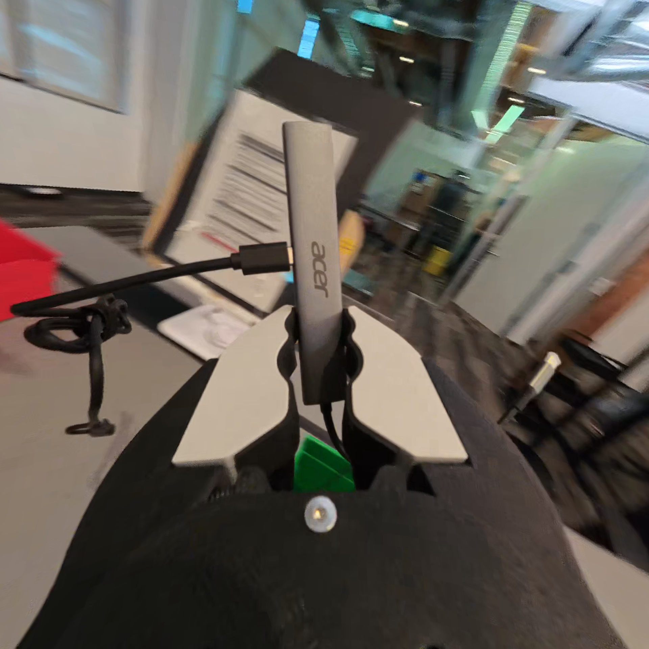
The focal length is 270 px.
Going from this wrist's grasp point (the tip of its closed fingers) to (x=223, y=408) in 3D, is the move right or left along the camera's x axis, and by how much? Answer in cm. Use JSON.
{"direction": "left", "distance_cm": 2.7}

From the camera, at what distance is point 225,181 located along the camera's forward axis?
0.44 meters

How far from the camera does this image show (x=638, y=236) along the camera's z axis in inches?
128.50

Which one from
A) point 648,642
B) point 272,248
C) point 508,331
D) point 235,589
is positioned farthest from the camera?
point 508,331

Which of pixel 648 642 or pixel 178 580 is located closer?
pixel 178 580

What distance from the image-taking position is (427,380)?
8.5 centimetres

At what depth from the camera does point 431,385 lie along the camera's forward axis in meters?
0.08

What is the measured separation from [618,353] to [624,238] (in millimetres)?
1485

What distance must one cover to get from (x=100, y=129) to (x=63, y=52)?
50.9 cm

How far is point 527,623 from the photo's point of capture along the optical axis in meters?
0.04

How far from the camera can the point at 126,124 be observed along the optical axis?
2672 millimetres

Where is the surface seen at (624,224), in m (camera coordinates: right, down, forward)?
(3.210, -1.066, 2.917)

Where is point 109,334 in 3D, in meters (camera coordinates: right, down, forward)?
(-0.136, 0.006, 0.172)

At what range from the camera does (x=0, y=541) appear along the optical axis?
24.7cm

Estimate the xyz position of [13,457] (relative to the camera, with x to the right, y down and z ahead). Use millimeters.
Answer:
(-340, 146, 298)

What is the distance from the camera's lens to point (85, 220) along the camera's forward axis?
2.24m

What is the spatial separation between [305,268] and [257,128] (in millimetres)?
417

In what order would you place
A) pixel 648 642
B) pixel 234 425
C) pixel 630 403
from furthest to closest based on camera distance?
pixel 630 403
pixel 648 642
pixel 234 425

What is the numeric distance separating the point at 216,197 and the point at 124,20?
3420mm

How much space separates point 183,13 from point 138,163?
1.37m

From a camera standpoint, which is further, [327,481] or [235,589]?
[327,481]

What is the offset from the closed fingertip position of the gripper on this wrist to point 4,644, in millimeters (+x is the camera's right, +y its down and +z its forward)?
(-243, 251, 63)

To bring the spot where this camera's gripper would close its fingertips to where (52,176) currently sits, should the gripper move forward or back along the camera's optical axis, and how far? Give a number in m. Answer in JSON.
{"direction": "forward", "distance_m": 2.232}

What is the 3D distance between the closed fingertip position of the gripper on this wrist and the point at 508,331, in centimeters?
433.0

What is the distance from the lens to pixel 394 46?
4500 mm

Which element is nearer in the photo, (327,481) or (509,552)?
(509,552)

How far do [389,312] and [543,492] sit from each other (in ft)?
10.19
